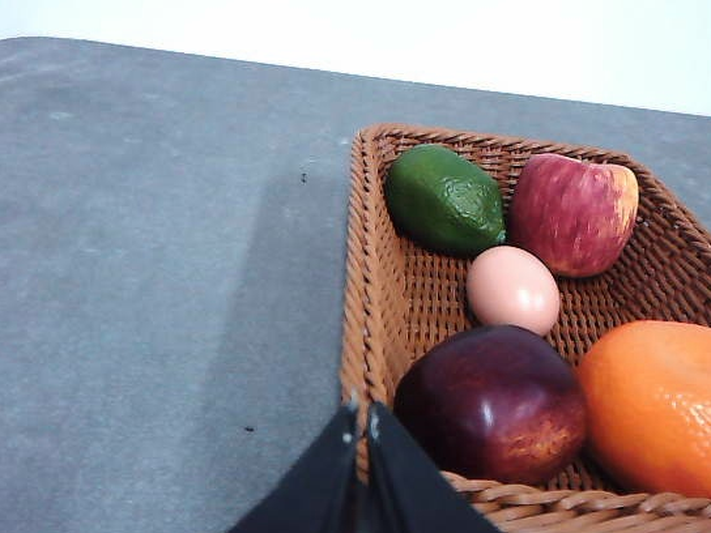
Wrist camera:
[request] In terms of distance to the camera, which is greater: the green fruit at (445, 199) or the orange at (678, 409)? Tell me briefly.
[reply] The green fruit is deeper.
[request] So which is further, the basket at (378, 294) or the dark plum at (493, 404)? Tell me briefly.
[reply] I'd go with the basket.
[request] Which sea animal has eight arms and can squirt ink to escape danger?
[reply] The octopus has eight arms and can squirt ink.
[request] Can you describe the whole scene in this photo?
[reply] A brown woven basket sits on a grey surface, holding several fruit-like items and an egg-shaped object. The dark tips of a gripper reach in from the bottom edge, and the background beyond the surface is bright white.
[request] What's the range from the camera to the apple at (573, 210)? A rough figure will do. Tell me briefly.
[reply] It's about 13 inches away.
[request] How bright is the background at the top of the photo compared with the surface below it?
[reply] The background is very bright, almost pure white, while the surface is a much duller grey.
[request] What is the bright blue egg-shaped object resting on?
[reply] It's pinkish, not blue; it rests in the basket.
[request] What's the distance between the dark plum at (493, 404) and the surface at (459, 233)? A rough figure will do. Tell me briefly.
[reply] Straight line: 7 inches.
